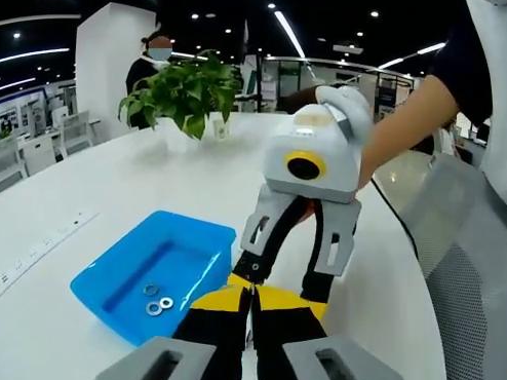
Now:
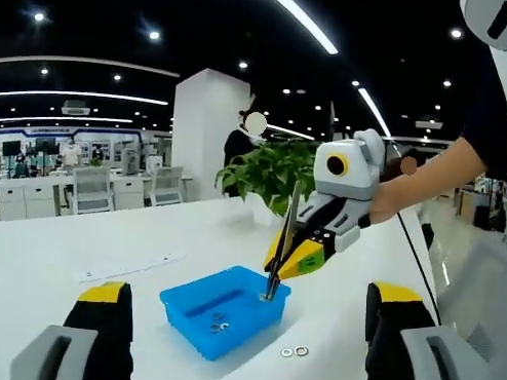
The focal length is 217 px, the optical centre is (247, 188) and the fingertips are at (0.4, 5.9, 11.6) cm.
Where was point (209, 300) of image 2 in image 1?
[134, 270]
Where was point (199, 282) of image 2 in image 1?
[115, 250]
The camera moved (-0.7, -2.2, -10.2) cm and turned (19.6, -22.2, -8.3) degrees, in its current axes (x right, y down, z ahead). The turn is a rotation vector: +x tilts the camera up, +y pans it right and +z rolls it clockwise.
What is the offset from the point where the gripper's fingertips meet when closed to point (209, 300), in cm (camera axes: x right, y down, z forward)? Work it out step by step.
In image 1: (134, 270)
Lens distortion: too large to triangulate
Estimated depth ≈ 33.2 cm
Right of the camera ≈ -6.4 cm
Down from the camera ≈ 19.0 cm
Offset = (right, down, depth) - fingertips = (-6.4, 19.0, 33.2) - (0.4, 5.9, 11.6) = (-6.8, 13.1, 21.6) cm
If I closed now, would that point be between the fingertips? no
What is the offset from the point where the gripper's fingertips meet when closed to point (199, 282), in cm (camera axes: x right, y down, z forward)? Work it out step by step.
In image 1: (115, 250)
Lens distortion: too large to triangulate
Estimated depth ≈ 32.1 cm
Right of the camera ≈ -7.7 cm
Down from the camera ≈ 15.2 cm
Offset = (right, down, depth) - fingertips = (-7.7, 15.2, 32.1) - (0.4, 5.9, 11.6) = (-8.1, 9.3, 20.5) cm
If I closed now, would that point be between the fingertips? no
